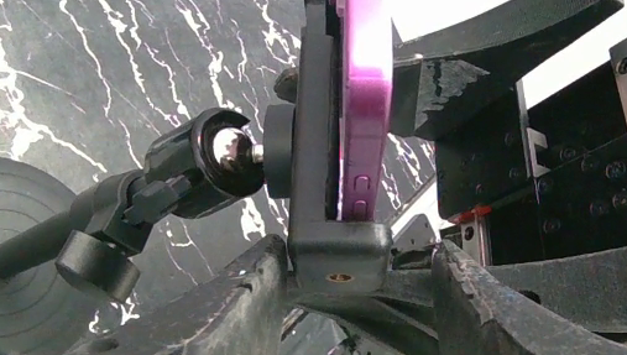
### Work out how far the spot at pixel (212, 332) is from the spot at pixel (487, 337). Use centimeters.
roughly 4.2 cm

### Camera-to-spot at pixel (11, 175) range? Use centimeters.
roughly 29.7 cm

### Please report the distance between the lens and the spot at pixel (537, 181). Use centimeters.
roughly 17.9 cm

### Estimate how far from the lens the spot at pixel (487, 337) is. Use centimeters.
roughly 8.0 cm

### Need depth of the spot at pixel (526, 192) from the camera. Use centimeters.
roughly 18.3 cm

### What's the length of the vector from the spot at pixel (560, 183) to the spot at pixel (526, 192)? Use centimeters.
roughly 1.5 cm

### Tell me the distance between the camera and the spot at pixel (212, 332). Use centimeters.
roughly 8.3 cm

